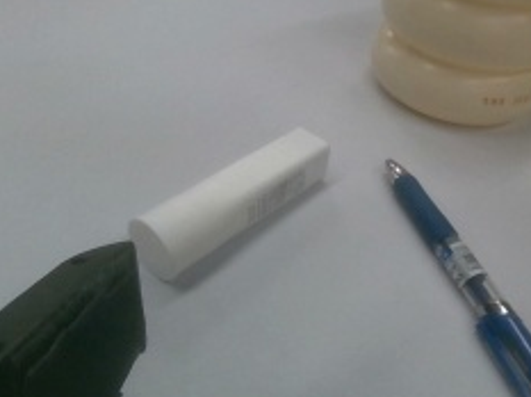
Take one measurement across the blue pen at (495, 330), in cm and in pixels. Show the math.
Physical size: about 1.4 cm
Endpoints: (483, 340), (516, 316)
Size in pixels = sqrt((516 - 483)^2 + (340 - 316)^2) = 41 px
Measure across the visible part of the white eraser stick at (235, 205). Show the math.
Physical size: about 2.3 cm
Endpoints: (217, 174), (248, 227)
Size in pixels = sqrt((248 - 217)^2 + (227 - 174)^2) = 61 px
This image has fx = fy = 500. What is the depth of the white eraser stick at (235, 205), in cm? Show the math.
Distance from the camera = focal length * physical size / size in pixels = 500 * 2.3 / 61 = 18.9 cm
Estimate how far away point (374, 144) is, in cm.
25.2
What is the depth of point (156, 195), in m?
0.21
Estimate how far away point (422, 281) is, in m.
0.19
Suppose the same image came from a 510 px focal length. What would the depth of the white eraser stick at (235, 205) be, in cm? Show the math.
Distance from the camera = focal length * physical size / size in pixels = 510 * 2.3 / 61 = 19.2 cm
